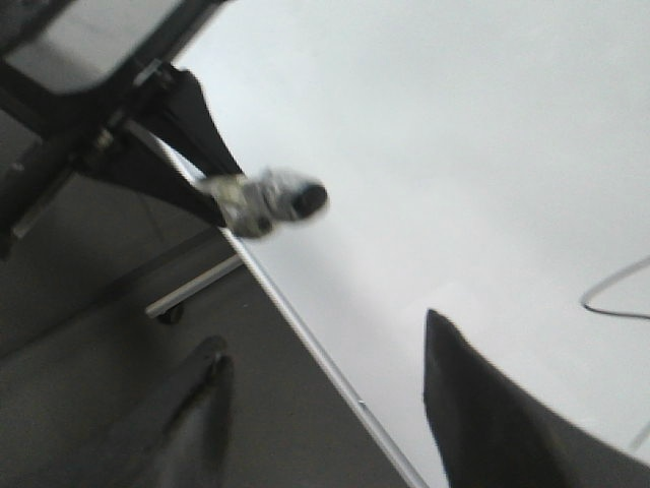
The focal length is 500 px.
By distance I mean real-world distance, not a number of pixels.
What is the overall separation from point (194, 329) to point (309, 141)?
3.018 feet

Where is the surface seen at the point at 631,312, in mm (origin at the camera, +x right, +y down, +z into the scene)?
(178, 46, 291)

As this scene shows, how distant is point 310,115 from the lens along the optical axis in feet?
1.515

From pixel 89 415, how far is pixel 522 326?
3.673ft

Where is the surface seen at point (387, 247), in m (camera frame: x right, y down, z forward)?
(0.055, 0.013, 0.418)

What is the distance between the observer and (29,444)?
1132mm

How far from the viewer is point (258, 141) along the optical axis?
1.716 ft

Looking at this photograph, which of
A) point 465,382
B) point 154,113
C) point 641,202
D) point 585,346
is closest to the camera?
point 465,382

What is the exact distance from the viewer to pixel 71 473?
0.064 m

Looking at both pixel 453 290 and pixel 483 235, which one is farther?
pixel 453 290

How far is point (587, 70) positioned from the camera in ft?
0.956

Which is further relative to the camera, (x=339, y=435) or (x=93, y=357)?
(x=93, y=357)

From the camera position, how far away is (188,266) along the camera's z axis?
4.384ft

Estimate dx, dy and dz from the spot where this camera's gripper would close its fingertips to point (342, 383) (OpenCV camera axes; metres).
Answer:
(0.017, 0.111, 0.359)

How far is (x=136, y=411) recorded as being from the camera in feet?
0.264

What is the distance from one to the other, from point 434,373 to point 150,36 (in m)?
0.167

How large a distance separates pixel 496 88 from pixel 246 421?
1001mm

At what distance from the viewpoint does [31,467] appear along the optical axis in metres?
1.103

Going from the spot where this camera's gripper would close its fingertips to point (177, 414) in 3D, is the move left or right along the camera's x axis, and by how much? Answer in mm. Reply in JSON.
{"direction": "left", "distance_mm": 26}

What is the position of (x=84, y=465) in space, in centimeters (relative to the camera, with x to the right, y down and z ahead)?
(-3.1, 3.0, 6.6)

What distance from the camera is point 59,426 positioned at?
1.153 metres

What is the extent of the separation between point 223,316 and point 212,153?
109.2 cm

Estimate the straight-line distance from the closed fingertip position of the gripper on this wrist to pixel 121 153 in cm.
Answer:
14.3

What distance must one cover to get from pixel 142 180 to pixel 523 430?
0.189m

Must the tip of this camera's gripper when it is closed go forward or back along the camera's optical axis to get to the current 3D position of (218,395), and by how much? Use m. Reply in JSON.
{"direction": "back", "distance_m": 0.019}

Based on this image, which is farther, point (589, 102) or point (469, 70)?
point (469, 70)

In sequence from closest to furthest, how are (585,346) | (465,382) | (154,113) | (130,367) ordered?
(465,382)
(154,113)
(585,346)
(130,367)
